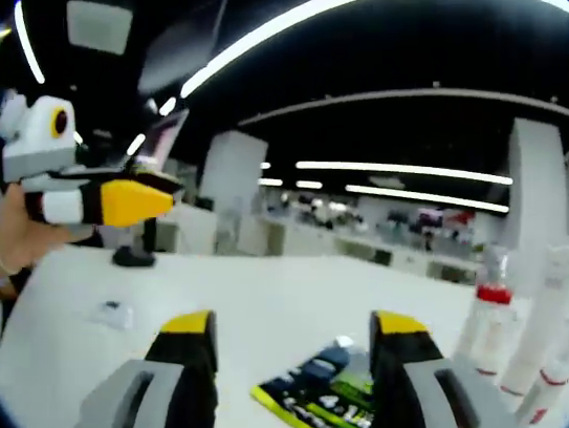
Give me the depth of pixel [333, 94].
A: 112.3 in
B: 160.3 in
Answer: A
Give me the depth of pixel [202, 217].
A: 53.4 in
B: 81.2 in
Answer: B
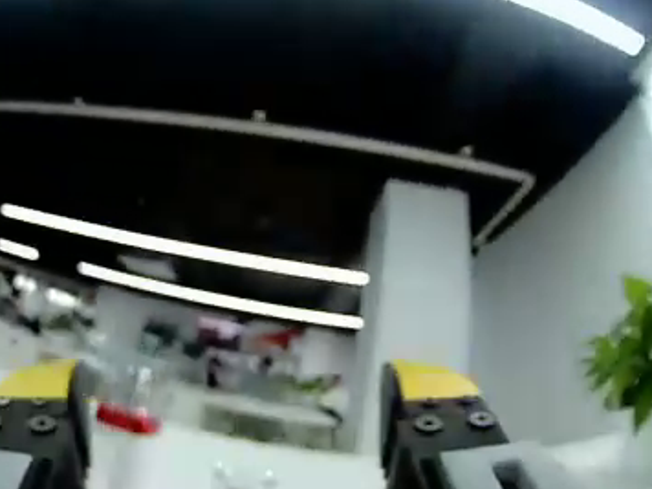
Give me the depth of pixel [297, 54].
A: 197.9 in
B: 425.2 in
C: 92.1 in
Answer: C
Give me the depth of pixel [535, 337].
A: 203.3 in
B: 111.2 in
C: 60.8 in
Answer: B
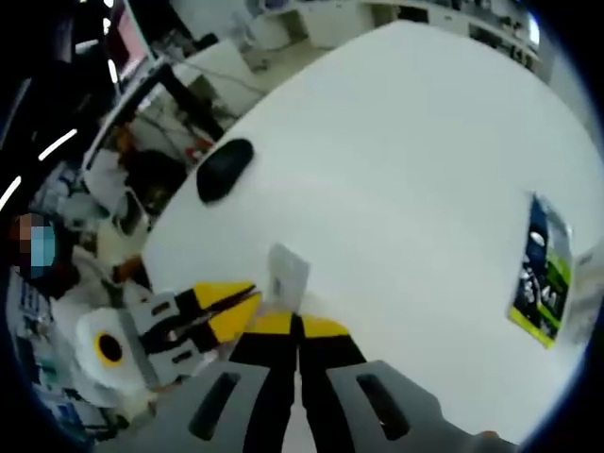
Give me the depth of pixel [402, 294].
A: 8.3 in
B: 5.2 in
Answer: B
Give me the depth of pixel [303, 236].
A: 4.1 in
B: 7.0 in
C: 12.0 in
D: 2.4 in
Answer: B
